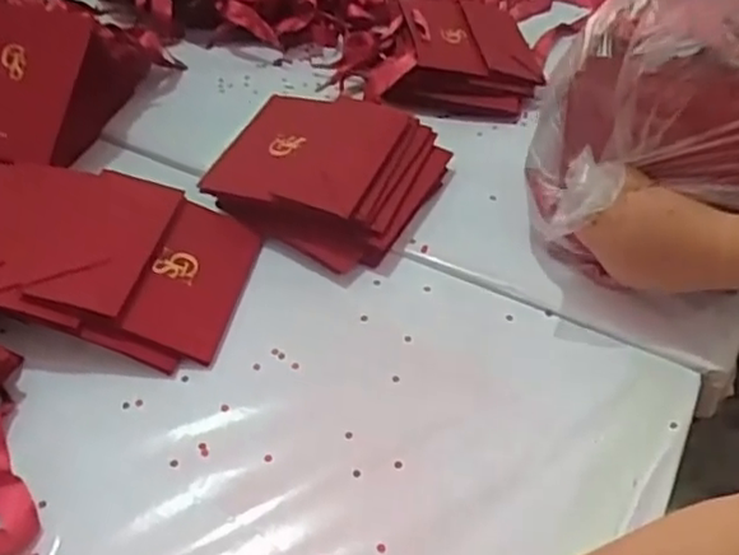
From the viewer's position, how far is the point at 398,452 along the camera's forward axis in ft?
1.630

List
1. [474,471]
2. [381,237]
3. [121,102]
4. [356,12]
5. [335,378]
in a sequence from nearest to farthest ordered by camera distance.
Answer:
1. [474,471]
2. [335,378]
3. [381,237]
4. [121,102]
5. [356,12]

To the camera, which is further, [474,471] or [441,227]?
[441,227]

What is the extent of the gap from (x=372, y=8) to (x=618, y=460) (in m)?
0.566

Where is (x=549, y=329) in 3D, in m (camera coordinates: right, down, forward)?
(0.136, 0.039, 0.571)

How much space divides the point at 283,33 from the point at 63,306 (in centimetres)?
42.7

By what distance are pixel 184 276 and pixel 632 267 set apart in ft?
1.077

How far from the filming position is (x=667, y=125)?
524 mm

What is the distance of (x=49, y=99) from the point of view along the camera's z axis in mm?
666

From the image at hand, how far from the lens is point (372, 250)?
23.65 inches

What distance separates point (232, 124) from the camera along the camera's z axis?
0.745 metres

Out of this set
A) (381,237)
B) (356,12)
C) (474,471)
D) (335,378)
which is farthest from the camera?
(356,12)

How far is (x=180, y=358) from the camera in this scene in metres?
0.535

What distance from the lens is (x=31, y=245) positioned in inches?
21.97

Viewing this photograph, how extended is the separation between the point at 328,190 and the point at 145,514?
276 mm

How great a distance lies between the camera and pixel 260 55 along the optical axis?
819 millimetres

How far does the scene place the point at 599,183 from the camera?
0.530 meters

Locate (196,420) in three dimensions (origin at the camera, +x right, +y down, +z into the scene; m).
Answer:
(-0.117, 0.097, 0.512)

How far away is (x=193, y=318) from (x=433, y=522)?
0.733 ft

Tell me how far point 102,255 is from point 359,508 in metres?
0.261

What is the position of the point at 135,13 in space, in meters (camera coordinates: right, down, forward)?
(-0.249, -0.282, 0.809)

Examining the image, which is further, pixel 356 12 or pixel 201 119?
pixel 356 12

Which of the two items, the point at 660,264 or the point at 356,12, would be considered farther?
the point at 356,12
